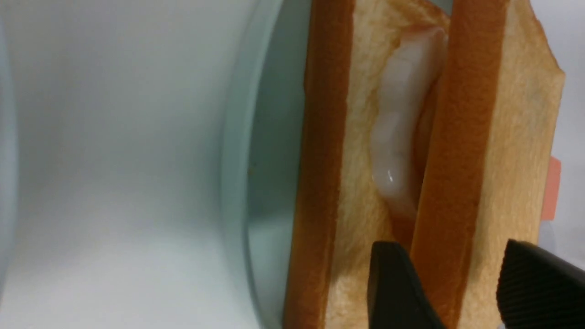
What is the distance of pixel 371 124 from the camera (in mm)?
119

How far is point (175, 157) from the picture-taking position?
106 mm

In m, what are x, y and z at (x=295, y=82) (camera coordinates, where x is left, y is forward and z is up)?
(0.000, 0.118, 0.025)

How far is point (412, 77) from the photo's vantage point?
0.390ft

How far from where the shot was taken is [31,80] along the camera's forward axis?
0.269ft

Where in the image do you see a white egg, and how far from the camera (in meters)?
(401, 128), 0.120 meters

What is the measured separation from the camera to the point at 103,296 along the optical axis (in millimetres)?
97

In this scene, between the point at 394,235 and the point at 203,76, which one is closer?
the point at 203,76

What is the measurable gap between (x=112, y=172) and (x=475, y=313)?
10.5 cm

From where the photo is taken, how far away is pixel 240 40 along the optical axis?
11.4 cm

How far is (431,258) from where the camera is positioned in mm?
113

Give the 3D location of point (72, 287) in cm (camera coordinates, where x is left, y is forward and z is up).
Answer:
(4.9, 9.2, -2.6)

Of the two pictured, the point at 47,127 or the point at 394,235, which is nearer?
the point at 47,127

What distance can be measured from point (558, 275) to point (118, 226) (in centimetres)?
10.5

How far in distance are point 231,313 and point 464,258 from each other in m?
0.07

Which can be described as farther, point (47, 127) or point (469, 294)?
point (469, 294)

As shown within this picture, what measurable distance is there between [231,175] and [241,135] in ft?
0.04

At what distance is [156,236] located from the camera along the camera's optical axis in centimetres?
10.5
